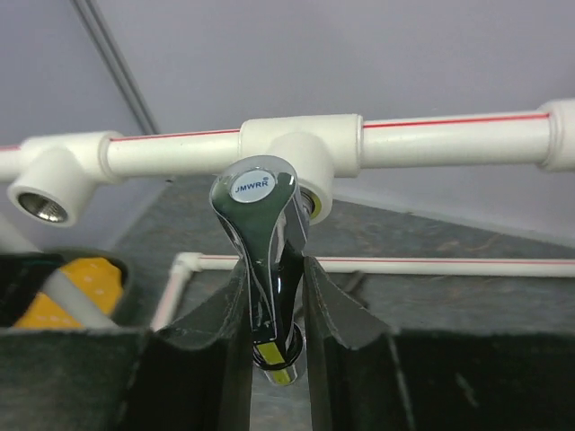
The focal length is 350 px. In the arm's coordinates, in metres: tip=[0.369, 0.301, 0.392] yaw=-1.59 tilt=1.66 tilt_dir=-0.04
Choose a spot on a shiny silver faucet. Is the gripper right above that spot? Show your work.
Shiny silver faucet: pixel (260, 251)
Going straight down, the gripper lands at: (281, 265)
Error right in the picture ≈ -0.001 m
Error up in the picture ≈ -0.018 m, after correcting for the viewing angle (in raw pixels, the point is above the landing spot)
Picture right, in the arm's axes = (cos(yaw), sin(yaw)) = (cos(-1.59), sin(-1.59)) = (-0.019, -1.000)
Picture up, in the arm's axes = (-sin(yaw), cos(yaw)) = (1.000, -0.019)
Move = error right × picture right + error up × picture up = -0.001 × (-0.019, -1.000) + (-0.018) × (1.000, -0.019) = (-0.018, 0.001) m
Target = tip + move = (0.369, 0.301) + (-0.018, 0.001) = (0.351, 0.302) m
Distance to move = √((-0.018)² + 0.001²) = 0.018 m
Lined up (within 0.02 m)? 0.018 < 0.02, so yes
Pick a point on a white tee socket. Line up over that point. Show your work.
White tee socket: pixel (305, 157)
Going straight down, the gripper lands at: (281, 265)
Error right in the picture ≈ 0.015 m
Error up in the picture ≈ 0.045 m
Picture right, in the arm's axes = (cos(yaw), sin(yaw)) = (cos(-1.59), sin(-1.59)) = (-0.019, -1.000)
Picture up, in the arm's axes = (-sin(yaw), cos(yaw)) = (1.000, -0.019)
Move = error right × picture right + error up × picture up = 0.015 × (-0.019, -1.000) + 0.045 × (1.000, -0.019) = (0.045, -0.016) m
Target = tip + move = (0.369, 0.301) + (0.045, -0.016) = (0.414, 0.285) m
Distance to move = √(0.045² + (-0.016)²) = 0.048 m
Lined up before moving (within 0.02 m)? 0.048 ≥ 0.02, so no
